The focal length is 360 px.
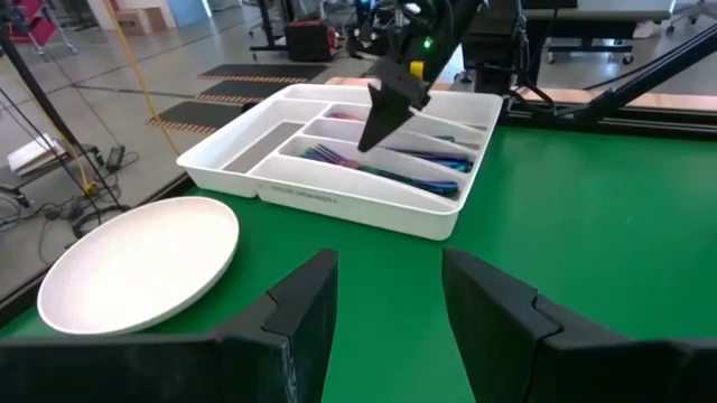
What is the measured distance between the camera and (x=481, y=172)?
468 mm

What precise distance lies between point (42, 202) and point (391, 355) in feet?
9.110

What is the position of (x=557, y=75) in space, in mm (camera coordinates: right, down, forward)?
(1541, -1020, 2835)

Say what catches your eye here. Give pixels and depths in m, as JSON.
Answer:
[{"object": "tray", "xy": [337, 195], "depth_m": 0.390}]

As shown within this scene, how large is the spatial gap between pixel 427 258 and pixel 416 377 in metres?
0.123

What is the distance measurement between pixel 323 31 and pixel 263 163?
143.52 inches

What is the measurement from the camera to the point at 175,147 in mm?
2632

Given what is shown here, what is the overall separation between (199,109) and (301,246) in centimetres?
321.9

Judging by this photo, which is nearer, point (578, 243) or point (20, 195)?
point (578, 243)

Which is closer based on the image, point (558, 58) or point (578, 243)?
point (578, 243)

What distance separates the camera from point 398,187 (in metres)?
0.406

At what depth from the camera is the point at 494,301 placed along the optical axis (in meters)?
0.074

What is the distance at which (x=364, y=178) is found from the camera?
0.422 metres

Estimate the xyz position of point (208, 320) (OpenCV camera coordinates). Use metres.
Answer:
(-0.138, 0.105, 0.328)

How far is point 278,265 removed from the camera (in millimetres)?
375

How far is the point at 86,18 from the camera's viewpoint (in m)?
5.219

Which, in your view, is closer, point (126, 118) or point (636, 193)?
point (636, 193)

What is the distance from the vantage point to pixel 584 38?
2.968 ft
